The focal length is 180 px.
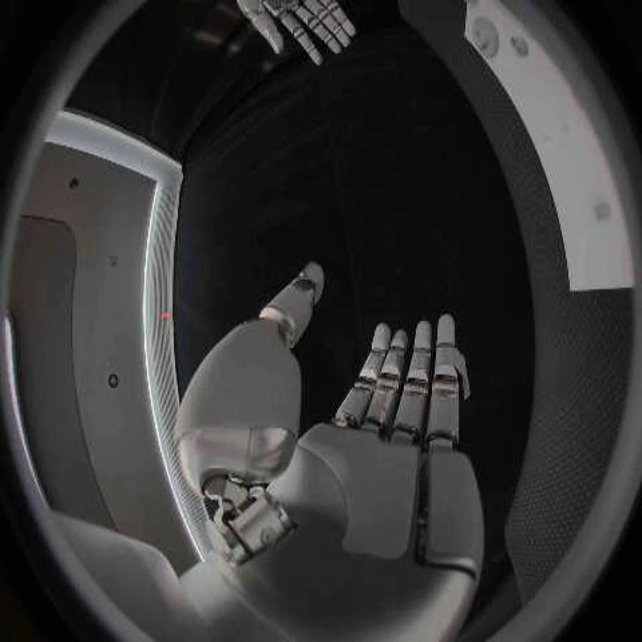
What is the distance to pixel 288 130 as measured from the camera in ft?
2.56

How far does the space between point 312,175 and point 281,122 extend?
1.572 ft

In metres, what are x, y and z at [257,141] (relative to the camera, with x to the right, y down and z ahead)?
(-0.411, -0.896, 0.875)

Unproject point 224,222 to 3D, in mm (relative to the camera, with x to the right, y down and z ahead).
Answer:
(-590, -468, 925)

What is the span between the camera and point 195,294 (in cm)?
99.4

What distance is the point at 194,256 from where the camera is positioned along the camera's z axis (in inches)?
40.61

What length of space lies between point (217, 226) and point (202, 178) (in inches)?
22.49

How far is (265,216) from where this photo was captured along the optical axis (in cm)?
79.5

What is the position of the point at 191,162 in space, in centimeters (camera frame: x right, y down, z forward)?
(-128.3, -123.9, 123.4)

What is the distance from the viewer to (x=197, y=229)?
3.417ft

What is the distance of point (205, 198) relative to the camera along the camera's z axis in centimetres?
104.5

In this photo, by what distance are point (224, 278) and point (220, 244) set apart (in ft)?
0.63

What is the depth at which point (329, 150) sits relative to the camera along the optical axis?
67.6 centimetres

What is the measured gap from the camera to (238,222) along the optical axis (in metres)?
0.87

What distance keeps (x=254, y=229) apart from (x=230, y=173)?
508mm

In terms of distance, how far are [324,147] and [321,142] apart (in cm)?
3.7

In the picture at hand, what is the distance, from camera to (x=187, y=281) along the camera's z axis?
3.435ft

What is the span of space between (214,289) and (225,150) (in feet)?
2.90
